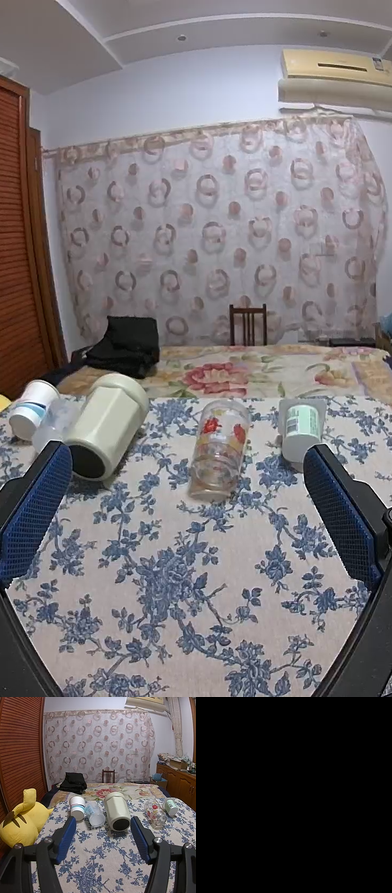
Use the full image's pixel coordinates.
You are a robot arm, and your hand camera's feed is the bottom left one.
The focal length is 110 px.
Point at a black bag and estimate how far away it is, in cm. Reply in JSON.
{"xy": [73, 783], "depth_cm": 129.7}
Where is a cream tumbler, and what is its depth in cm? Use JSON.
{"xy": [117, 813], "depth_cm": 32.3}
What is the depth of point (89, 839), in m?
0.309
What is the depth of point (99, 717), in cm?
181.6
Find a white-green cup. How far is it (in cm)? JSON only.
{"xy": [170, 806], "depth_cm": 39.9}
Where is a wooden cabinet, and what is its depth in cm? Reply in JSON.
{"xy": [194, 788], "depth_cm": 115.3}
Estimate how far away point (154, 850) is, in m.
0.068
